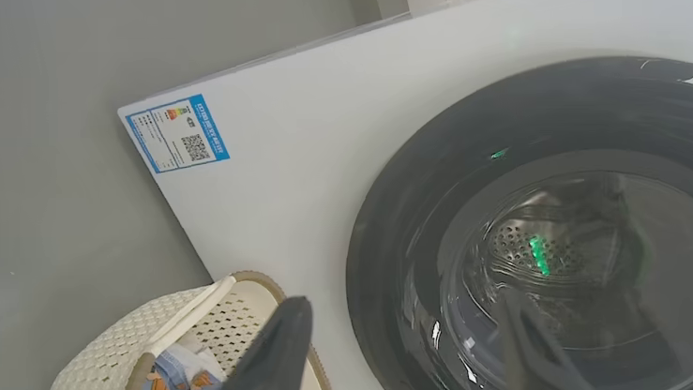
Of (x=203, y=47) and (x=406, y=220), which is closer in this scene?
(x=406, y=220)

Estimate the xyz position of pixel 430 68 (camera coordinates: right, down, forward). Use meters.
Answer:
(0.070, -0.103, 0.386)

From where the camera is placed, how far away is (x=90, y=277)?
48.2 centimetres

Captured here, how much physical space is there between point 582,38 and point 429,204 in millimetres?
181

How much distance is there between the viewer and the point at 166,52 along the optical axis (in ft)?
2.007

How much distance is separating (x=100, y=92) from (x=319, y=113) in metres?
0.248

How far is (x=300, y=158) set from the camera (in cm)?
46.1

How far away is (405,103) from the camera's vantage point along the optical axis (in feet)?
1.323

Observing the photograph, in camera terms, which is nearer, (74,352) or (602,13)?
(602,13)

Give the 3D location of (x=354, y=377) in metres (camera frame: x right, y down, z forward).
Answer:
(0.010, 0.231, 0.581)

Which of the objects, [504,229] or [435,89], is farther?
[504,229]

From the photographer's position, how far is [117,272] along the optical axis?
0.506 m

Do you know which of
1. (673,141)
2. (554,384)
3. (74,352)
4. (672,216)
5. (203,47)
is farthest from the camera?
(203,47)

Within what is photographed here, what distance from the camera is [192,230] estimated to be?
54.8 centimetres

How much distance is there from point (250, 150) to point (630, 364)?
0.464 metres

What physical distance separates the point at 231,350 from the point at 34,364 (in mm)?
195

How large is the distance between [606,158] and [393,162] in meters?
0.177

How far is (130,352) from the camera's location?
0.401m

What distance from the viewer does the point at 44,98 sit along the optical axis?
0.474 m

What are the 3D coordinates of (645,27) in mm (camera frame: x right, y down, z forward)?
(220, -125, 325)

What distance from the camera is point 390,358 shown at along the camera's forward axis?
0.496 meters

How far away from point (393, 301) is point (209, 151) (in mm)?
237

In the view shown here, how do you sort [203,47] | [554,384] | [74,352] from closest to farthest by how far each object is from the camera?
[554,384], [74,352], [203,47]
